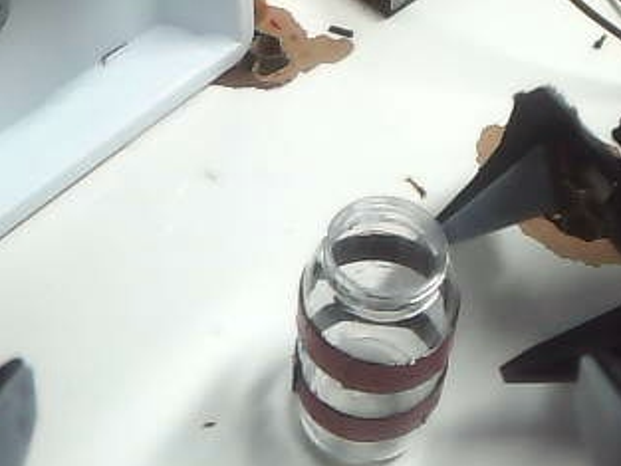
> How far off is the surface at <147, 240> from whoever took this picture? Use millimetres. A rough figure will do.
approximately 465 mm
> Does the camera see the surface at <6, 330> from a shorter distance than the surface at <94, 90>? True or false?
true
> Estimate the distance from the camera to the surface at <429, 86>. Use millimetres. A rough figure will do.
approximately 536 mm
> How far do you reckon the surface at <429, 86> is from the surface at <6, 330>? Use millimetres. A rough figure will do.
approximately 274 mm
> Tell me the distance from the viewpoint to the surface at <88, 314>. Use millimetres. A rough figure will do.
approximately 439 mm
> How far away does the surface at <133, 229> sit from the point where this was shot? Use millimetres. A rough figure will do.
approximately 469 mm
